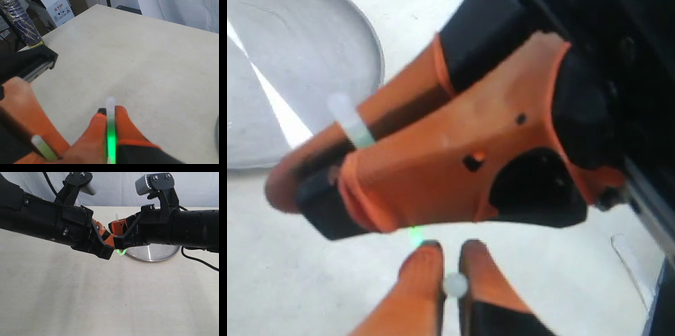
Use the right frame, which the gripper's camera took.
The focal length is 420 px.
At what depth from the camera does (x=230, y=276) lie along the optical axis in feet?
1.04

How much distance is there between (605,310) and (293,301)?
0.891 feet

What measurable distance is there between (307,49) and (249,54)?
0.06 m

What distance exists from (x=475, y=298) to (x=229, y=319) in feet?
0.93

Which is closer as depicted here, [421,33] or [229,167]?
[229,167]

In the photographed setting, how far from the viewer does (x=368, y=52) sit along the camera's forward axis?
45.4 cm

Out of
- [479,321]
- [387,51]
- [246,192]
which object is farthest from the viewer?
[387,51]

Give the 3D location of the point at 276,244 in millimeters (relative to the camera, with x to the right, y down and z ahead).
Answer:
(-139, 61, 338)

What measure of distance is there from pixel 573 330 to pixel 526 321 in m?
0.33

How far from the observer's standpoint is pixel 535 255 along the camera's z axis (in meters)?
0.40

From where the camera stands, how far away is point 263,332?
1.002ft

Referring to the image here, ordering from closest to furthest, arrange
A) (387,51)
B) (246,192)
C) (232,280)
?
(232,280), (246,192), (387,51)

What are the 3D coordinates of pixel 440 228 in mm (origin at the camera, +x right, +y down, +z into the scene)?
(-10, 56, 385)

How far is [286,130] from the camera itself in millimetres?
384

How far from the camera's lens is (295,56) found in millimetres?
430

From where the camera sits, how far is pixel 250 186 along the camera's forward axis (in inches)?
13.93

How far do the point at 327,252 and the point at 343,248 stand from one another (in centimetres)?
1.2

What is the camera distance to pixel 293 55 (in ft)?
1.41

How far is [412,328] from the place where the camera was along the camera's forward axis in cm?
7.4

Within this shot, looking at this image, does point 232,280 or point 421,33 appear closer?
point 232,280

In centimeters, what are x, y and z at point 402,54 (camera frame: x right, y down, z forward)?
(-5.5, -13.0, 47.8)

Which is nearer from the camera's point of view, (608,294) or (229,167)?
(229,167)
